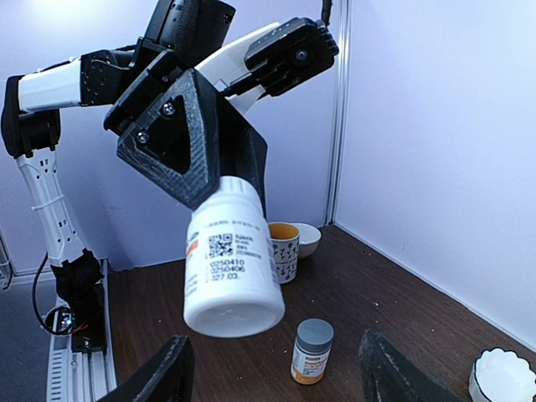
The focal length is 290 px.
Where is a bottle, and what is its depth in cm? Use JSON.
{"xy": [233, 297], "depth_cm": 7.9}
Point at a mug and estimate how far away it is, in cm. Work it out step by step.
Pixel: (289, 230)
Edge pixels: (282, 223), (292, 280)
Size in the image = sqrt((292 - 282)**2 + (280 - 223)**2) = 58 px
Actual size ~ 13.3 cm
Depth = focal length * actual size / size in the image = 290 * 13.3 / 58 = 66.5 cm
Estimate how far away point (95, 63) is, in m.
0.222
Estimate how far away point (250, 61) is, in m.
0.156
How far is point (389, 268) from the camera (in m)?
0.691
